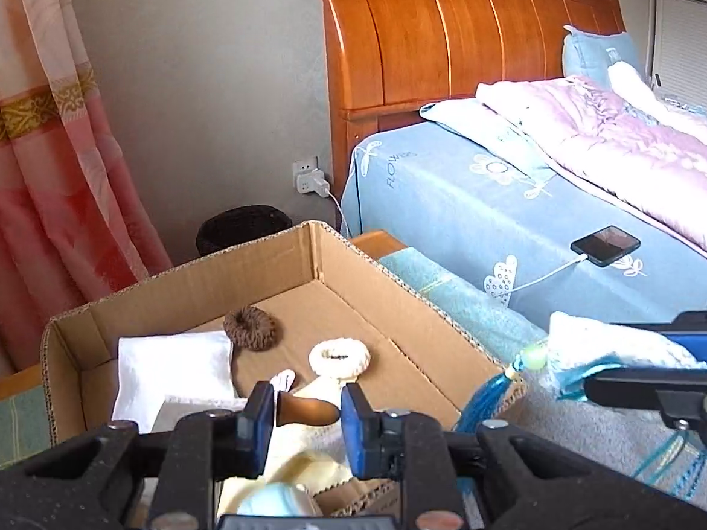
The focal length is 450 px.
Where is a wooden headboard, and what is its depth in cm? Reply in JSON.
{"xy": [463, 20], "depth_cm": 112.2}
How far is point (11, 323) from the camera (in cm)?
65.9
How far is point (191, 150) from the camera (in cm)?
111.8
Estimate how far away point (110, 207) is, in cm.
73.9
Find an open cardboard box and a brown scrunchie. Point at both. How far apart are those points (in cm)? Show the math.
Open cardboard box: pixel (373, 267), depth ≈ 33.2 cm
Brown scrunchie: pixel (250, 328), depth ≈ 36.0 cm
Offset in the image plane ≈ 10.6 cm
Depth offset = 36.0 - 33.2 = 2.8 cm
Distance = sqrt(offset in the image plane^2 + depth offset^2) = sqrt(10.6^2 + 2.8^2) = 11.0 cm
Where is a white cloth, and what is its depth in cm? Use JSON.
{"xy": [171, 370], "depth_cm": 32.1}
